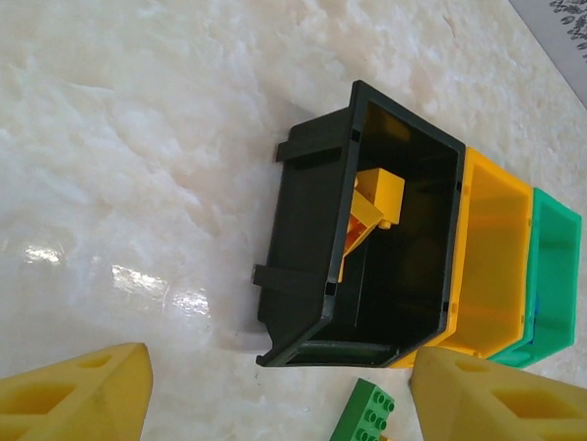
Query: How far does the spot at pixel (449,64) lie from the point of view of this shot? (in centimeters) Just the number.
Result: 43.0
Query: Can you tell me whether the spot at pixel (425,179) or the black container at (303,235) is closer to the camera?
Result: black container at (303,235)
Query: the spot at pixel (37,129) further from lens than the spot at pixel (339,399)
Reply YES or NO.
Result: NO
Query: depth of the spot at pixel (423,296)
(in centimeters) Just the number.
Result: 28.9
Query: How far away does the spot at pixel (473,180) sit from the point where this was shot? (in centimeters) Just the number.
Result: 34.1
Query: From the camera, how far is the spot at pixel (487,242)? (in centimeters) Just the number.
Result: 38.3
